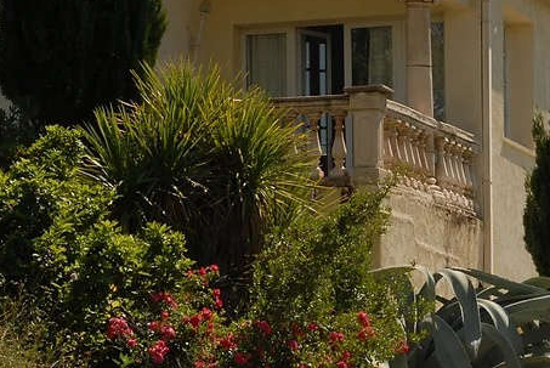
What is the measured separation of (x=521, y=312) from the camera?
1481 cm

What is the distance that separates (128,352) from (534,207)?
275 inches

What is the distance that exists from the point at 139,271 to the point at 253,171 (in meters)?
1.71

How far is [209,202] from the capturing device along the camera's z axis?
1368 centimetres

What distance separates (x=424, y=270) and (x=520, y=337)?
1182mm

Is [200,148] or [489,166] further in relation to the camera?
[489,166]

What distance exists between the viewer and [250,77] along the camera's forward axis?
20767 millimetres

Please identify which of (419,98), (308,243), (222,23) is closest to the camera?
(308,243)

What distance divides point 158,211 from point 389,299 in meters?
1.86

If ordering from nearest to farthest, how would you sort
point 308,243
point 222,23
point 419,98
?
point 308,243 → point 419,98 → point 222,23

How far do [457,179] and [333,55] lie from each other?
3.01 meters

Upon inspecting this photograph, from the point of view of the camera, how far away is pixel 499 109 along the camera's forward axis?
759 inches

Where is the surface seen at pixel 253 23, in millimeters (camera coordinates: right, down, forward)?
(-247, -1824, 20599)

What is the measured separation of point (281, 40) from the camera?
20673 millimetres

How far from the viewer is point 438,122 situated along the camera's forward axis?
17.6 meters

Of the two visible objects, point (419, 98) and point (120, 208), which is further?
point (419, 98)

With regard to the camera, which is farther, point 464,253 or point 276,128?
point 464,253

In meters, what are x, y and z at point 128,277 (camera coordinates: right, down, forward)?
(-0.98, 0.63, 12.17)

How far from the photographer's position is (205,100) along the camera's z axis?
45.4 feet

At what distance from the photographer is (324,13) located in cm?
2024

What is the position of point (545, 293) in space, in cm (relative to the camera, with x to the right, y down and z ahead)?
(230, 93, 1522)

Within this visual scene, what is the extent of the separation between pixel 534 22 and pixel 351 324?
28.9 ft

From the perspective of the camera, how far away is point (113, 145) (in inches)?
543
